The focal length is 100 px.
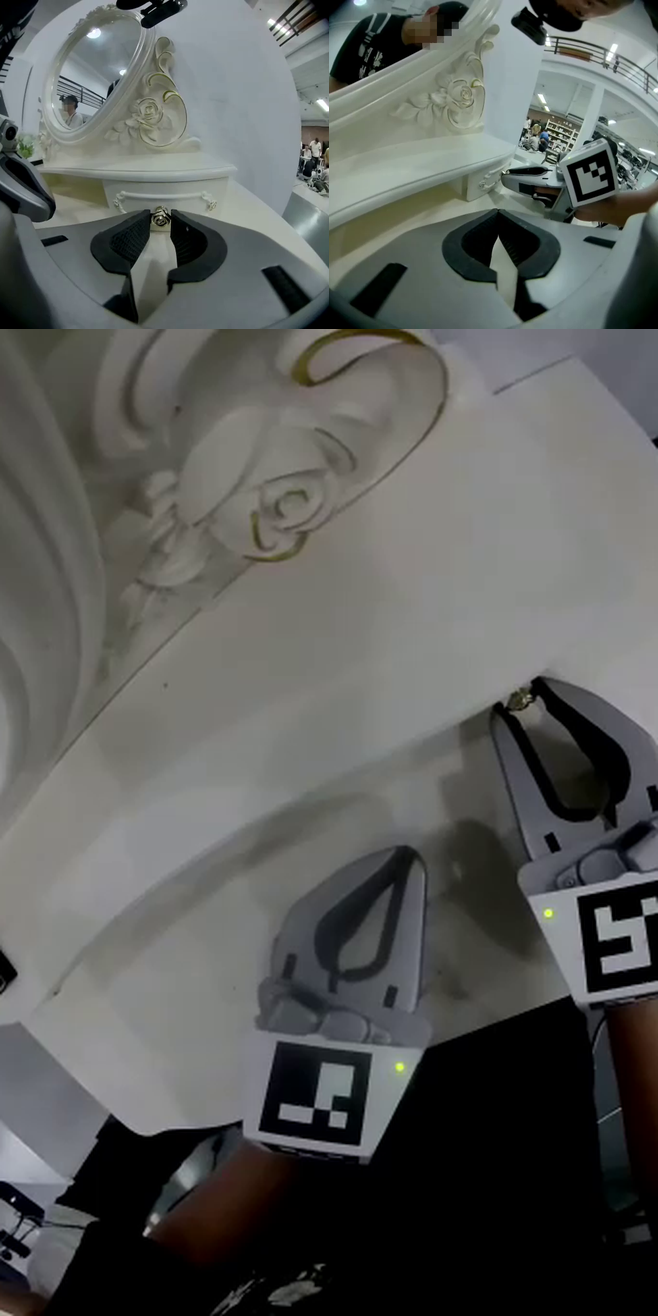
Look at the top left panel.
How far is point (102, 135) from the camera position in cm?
22.1

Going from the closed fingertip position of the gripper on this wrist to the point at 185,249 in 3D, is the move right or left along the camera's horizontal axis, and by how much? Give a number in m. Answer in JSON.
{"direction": "right", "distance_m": 0.035}

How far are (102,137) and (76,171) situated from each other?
5.11 inches

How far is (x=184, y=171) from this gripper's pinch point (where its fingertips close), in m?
0.058

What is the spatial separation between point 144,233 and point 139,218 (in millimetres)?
25

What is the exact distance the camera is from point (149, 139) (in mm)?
216

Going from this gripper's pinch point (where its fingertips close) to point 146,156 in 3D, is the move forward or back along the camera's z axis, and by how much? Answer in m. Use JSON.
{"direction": "forward", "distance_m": 0.103}

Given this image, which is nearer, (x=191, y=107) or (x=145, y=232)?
(x=145, y=232)

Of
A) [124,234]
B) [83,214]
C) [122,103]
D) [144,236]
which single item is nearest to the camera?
[124,234]

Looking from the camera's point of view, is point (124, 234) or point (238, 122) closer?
point (124, 234)

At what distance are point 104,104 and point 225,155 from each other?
0.333 meters

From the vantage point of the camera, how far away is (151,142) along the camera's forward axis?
217 millimetres

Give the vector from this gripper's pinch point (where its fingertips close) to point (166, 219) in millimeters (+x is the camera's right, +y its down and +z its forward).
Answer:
(16, 12, -3)

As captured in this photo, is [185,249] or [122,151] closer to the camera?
[185,249]

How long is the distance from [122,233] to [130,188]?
0.056m

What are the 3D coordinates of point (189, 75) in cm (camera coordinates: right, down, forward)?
(6.2, -21.2, 18.1)

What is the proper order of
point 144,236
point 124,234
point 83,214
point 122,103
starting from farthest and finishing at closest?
point 122,103
point 83,214
point 144,236
point 124,234

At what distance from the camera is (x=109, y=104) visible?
0.192 meters

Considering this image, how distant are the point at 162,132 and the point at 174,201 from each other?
152 mm

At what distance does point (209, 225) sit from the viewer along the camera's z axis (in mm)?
69

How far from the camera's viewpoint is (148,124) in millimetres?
198

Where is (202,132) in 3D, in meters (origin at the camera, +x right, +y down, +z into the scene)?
(0.091, -0.077, 0.218)

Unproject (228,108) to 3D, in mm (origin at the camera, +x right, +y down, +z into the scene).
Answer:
(161, -139, 200)

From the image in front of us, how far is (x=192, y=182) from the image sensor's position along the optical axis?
108 mm

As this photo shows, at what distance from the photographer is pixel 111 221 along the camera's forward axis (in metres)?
0.070

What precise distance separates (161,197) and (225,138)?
8.61 inches

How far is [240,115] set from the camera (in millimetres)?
203
